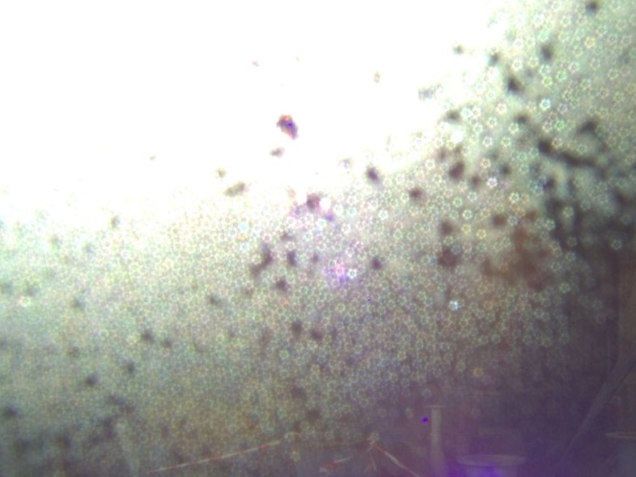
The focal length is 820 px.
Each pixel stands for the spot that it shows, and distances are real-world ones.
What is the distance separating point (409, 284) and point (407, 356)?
2932 mm

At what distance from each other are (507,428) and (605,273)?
9.55m

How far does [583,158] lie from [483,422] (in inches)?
212

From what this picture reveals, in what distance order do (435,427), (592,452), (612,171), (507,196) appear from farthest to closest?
(507,196)
(612,171)
(592,452)
(435,427)

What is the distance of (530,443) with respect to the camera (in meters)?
10.3

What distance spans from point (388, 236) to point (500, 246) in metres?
2.77

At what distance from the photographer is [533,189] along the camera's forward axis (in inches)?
617

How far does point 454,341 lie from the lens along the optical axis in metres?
20.2

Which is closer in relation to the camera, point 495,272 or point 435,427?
point 435,427

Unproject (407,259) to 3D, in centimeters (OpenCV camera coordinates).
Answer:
(205, 44, 1820)

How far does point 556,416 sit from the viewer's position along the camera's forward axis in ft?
41.1

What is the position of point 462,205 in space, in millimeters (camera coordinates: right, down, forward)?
(3079, -659, 17181)

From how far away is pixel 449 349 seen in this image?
2032 cm

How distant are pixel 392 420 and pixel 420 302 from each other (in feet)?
39.4

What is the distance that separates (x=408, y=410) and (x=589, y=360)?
1003cm

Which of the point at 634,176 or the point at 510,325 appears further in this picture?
the point at 510,325

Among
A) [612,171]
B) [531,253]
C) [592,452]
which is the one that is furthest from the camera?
[531,253]

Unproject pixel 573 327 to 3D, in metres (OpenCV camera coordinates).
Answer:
(5.92, 1.95, 18.41)

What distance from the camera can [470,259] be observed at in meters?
20.3

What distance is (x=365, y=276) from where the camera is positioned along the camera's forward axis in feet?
73.0

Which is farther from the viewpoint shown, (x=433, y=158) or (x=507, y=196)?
(x=507, y=196)

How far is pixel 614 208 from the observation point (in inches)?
644

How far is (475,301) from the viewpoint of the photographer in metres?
20.1
